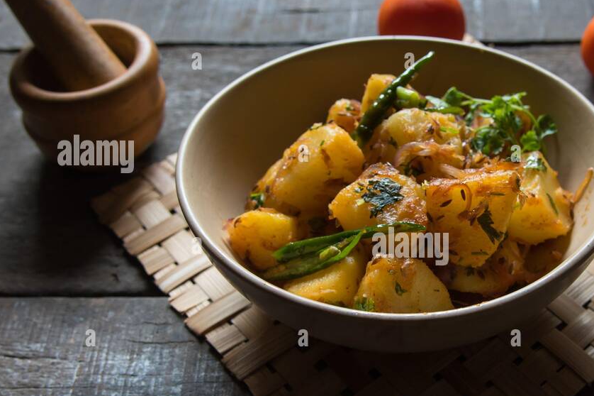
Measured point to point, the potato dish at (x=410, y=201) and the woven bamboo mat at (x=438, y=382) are 8.0 centimeters apart.
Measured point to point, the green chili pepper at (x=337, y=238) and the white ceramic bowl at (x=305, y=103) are 11.0 centimeters apart.
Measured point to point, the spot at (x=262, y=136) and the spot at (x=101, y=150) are 9.0 centimeters apart.
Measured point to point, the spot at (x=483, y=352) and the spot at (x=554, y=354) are 3.0 centimeters apart.
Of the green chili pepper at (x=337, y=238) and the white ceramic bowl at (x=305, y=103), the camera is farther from the white ceramic bowl.
